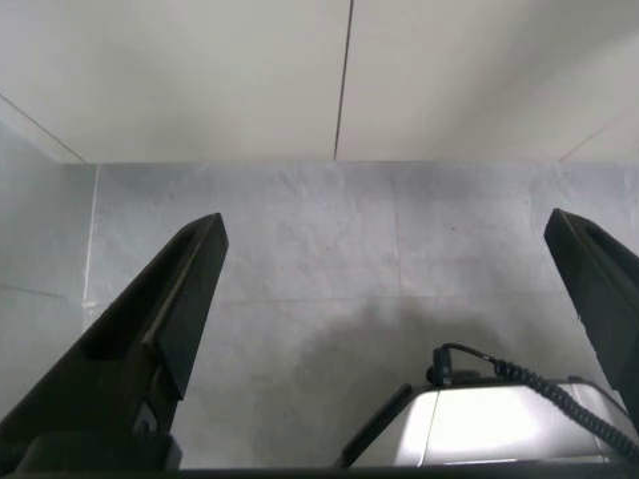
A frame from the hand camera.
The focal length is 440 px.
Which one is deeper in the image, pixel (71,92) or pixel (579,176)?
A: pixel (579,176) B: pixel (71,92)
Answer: A
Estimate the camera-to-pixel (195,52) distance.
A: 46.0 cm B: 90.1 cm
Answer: A
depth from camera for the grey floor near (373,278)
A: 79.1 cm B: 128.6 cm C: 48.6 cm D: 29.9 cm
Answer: A
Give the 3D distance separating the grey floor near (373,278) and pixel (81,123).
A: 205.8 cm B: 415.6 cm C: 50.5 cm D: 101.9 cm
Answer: C
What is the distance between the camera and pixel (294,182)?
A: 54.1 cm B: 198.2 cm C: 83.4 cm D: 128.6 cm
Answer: C
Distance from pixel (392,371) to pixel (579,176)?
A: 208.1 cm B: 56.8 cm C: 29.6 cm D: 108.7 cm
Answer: B
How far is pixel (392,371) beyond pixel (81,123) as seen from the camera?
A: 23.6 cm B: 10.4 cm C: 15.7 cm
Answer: C
